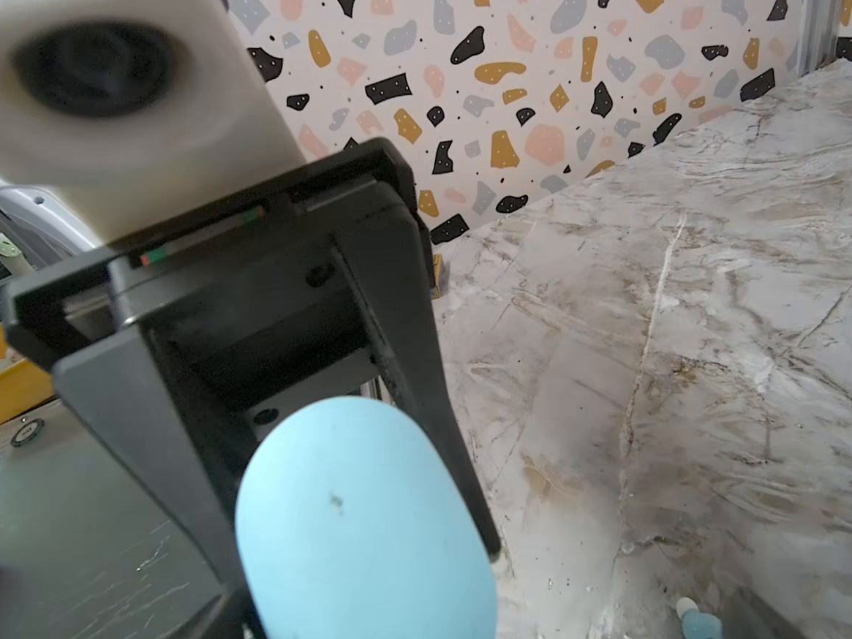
Judging by depth from the camera, is the blue earbud closer or farther than the closed blue charging case @ (364,588)?
farther
State whether the blue earbud appears to the right or left of the fingertips in the image.
right
If the robot picked up the closed blue charging case @ (364,588), would it need to carry it left or right to reach the blue earbud?
right
